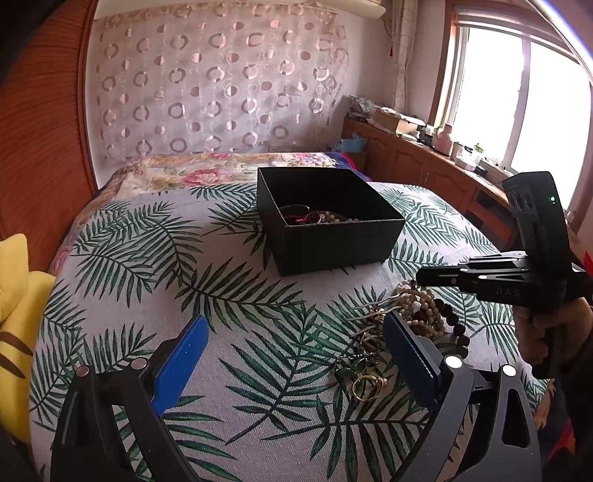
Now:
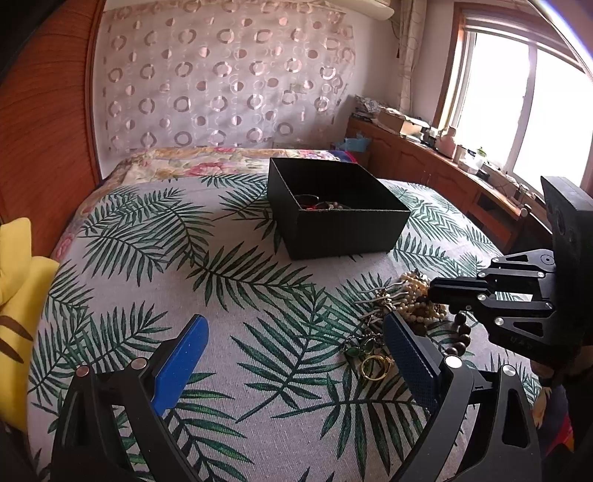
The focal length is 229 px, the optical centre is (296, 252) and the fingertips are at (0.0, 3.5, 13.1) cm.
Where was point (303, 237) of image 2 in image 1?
[293, 251]
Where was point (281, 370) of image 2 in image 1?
[269, 392]
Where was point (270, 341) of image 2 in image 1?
[258, 363]
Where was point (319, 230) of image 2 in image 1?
[308, 245]
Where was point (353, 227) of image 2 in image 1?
[344, 239]
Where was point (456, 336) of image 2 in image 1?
[454, 348]
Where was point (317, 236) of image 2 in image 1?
[306, 251]
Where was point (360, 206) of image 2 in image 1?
[353, 215]
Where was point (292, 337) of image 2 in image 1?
[280, 358]
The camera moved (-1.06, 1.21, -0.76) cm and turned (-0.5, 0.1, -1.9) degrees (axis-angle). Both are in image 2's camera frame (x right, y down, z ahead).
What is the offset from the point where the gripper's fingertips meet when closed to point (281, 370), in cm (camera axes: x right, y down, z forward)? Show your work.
Same point in image 1: (269, 392)
Lens distortion: too large to triangulate
Depth ≈ 13.7 cm
Right of the camera ≈ -1.0 cm
Down from the camera ≈ 7.8 cm
From the fingertips = (right, down, depth) - fingertips = (-1.0, 7.8, 13.7) - (0.0, 3.5, 13.1) = (-1.0, 4.3, 0.6) cm
Would the fingertips close on that exact spot? no
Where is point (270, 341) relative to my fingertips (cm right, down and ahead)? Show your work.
Same point in image 1: (258, 363)
Lens distortion: too large to triangulate
Depth ≈ 15.2 cm
Right of the camera ≈ -1.8 cm
Down from the camera ≈ 6.3 cm
From the fingertips = (right, down, depth) - fingertips = (-1.8, 6.3, 15.2) - (0.0, 3.5, 13.1) = (-1.8, 2.8, 2.1) cm
Would the fingertips close on that exact spot? no
